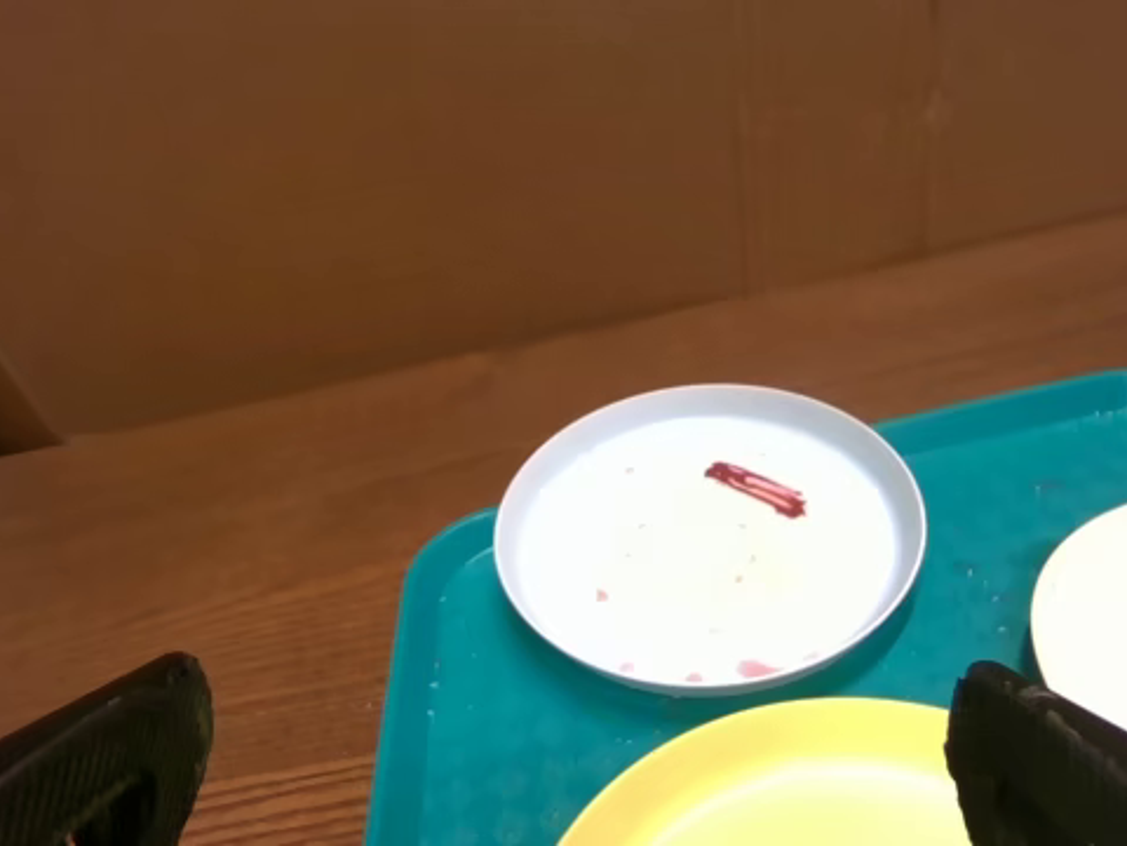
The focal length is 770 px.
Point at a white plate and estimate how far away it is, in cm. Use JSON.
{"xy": [712, 534], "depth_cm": 35.2}
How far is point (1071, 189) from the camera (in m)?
0.595
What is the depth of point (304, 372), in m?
0.650
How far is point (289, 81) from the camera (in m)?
0.525
